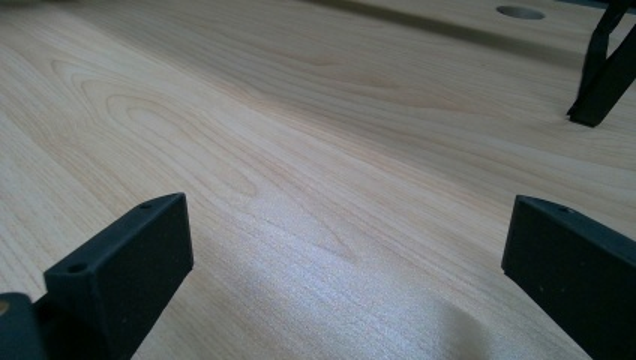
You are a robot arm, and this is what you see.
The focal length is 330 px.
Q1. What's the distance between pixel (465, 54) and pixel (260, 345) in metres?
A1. 0.374

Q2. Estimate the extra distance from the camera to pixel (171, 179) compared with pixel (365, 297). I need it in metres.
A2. 0.053

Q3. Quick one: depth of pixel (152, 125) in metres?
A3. 0.245

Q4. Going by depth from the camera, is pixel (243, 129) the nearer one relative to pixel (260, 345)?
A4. No.

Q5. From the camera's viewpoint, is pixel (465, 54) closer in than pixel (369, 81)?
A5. No.

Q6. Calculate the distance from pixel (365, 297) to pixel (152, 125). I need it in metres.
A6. 0.199

